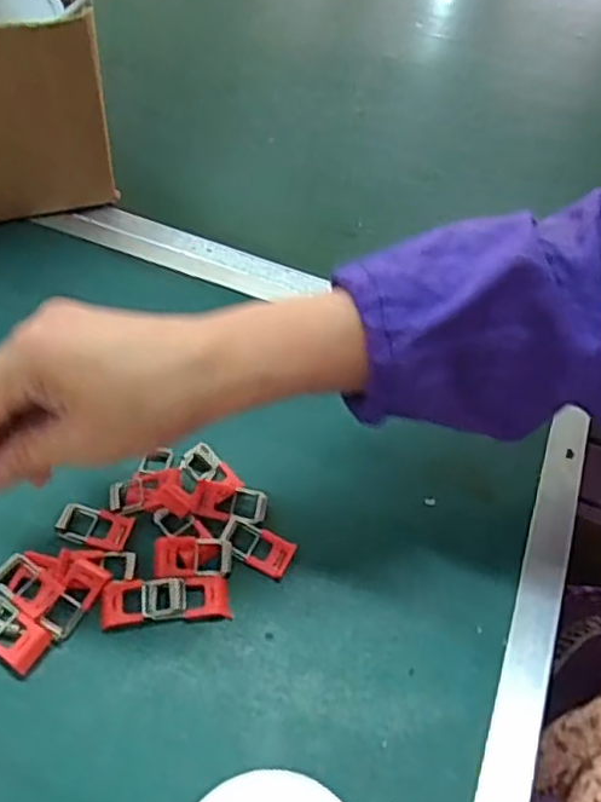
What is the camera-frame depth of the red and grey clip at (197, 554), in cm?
34.1
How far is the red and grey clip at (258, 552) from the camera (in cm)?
34.9
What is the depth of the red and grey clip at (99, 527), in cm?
35.3
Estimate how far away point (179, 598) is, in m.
0.33
